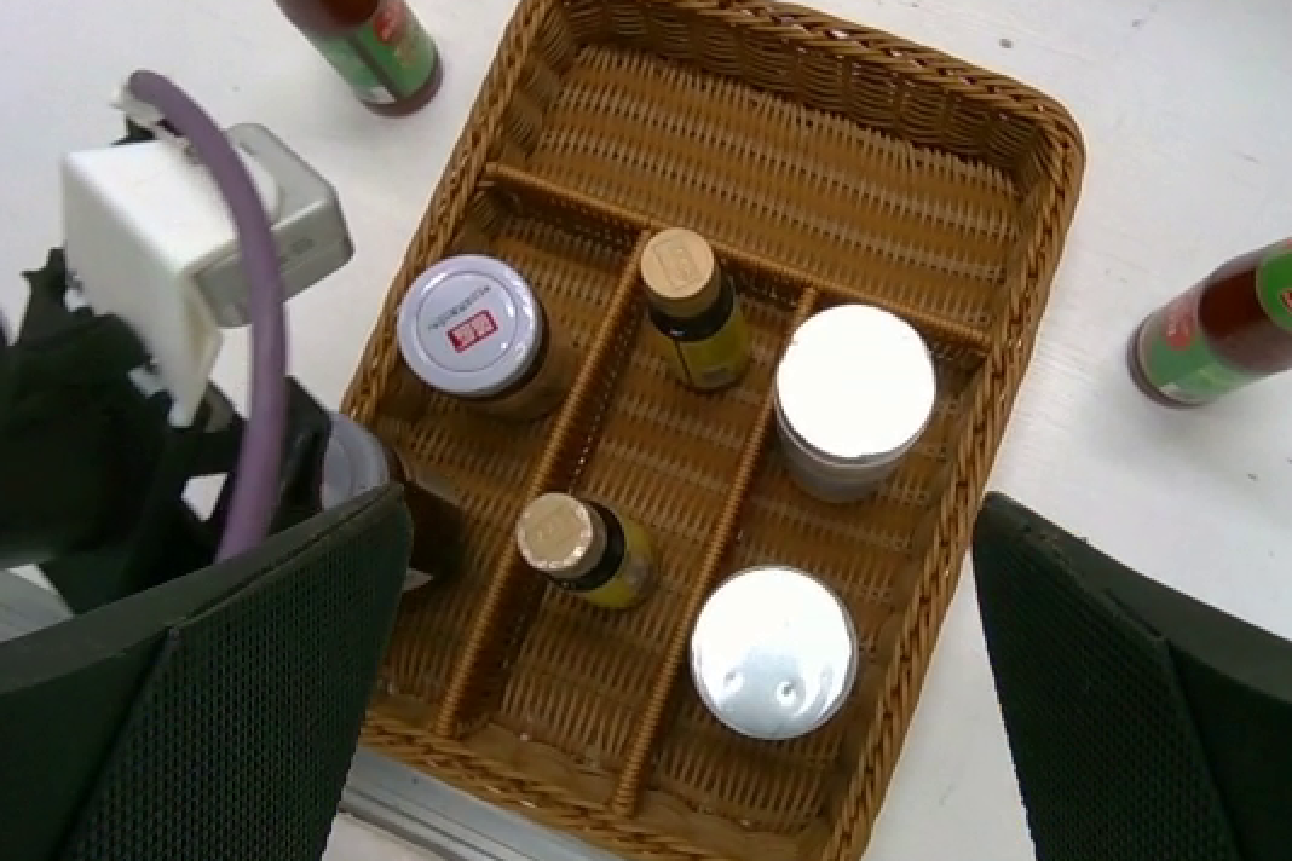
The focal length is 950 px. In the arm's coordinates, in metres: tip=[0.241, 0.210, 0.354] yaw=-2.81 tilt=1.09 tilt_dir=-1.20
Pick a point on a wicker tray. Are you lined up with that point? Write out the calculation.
Wicker tray: pixel (852, 165)
Going straight down, the gripper lands at: (745, 562)
Offset right in the picture ≈ 0.048 m
Offset up in the picture ≈ 0.217 m
Picture right, in the arm's axes = (cos(yaw), sin(yaw)) = (cos(-2.81), sin(-2.81)) = (-0.946, -0.326)
Picture up, in the arm's axes = (-sin(yaw), cos(yaw)) = (0.326, -0.946)
Move = offset right × picture right + offset up × picture up = 0.048 × (-0.946, -0.326) + 0.217 × (0.326, -0.946) = (0.025, -0.221) m
New position = tip + move = (0.241, 0.210) + (0.025, -0.221) = (0.266, -0.011) m
Length of the move = √(0.025² + (-0.221)²) = 0.222 m
Lined up (within 0.02 m)? 0.222 ≥ 0.02, so no
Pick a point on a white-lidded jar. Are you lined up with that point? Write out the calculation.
White-lidded jar: pixel (857, 368)
Going straight down, the gripper lands at: (745, 562)
Offset right in the picture ≈ 0.040 m
Offset up in the picture ≈ 0.069 m
Picture right, in the arm's axes = (cos(yaw), sin(yaw)) = (cos(-2.81), sin(-2.81)) = (-0.946, -0.326)
Picture up, in the arm's axes = (-sin(yaw), cos(yaw)) = (0.326, -0.946)
Move = offset right × picture right + offset up × picture up = 0.040 × (-0.946, -0.326) + 0.069 × (0.326, -0.946) = (-0.015, -0.078) m
New position = tip + move = (0.241, 0.210) + (-0.015, -0.078) = (0.226, 0.132) m
Length of the move = √((-0.015)² + (-0.078)²) = 0.079 m
Lined up (within 0.02 m)? 0.079 ≥ 0.02, so no
